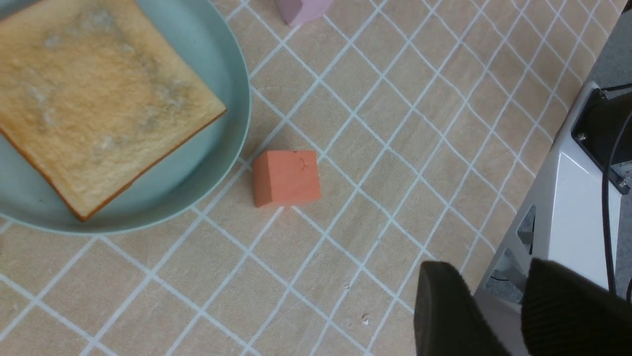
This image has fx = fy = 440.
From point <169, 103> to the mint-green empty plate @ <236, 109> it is 4.7 cm.
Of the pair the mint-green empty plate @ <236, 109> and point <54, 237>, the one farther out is the mint-green empty plate @ <236, 109>.
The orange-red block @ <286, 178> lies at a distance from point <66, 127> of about 13.3 cm.
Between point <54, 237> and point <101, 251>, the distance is 2.7 cm.
